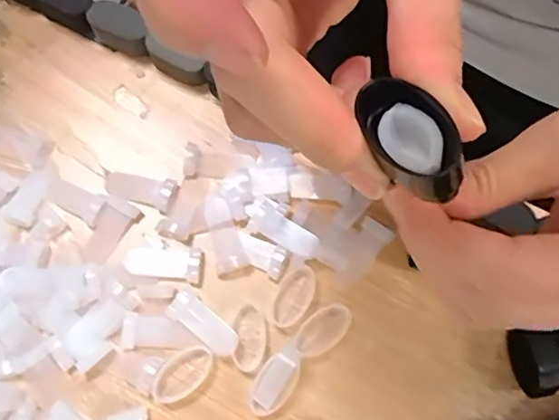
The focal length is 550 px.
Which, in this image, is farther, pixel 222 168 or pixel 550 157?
pixel 222 168

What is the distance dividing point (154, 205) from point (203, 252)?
37 millimetres

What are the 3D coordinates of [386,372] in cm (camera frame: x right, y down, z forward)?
(5.3, 8.0, 27.7)

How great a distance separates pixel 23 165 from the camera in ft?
0.983

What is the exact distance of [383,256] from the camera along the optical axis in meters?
0.291

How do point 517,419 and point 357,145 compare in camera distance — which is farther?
point 517,419

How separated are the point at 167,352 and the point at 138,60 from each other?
0.166 m

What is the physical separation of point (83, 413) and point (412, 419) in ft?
0.511

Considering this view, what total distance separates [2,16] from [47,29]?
30 millimetres

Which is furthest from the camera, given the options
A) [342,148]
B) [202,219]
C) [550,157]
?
[202,219]

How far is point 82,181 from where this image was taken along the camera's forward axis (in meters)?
0.298

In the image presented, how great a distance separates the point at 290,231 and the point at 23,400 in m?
0.152

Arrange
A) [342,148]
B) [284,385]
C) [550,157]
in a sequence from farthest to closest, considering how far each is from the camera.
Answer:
[284,385] → [550,157] → [342,148]

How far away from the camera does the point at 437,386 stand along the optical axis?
0.910 feet

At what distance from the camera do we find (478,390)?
278 millimetres

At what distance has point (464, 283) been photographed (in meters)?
0.191

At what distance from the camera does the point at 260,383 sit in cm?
26.9

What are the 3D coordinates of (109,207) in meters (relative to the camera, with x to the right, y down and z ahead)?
(-0.089, -0.001, 0.291)

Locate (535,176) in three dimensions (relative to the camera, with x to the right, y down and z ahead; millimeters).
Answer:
(82, -11, 179)

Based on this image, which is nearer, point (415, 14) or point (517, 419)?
point (415, 14)

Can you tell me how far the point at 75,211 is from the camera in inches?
11.60

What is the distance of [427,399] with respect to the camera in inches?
10.79

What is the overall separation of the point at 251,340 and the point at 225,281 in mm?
32
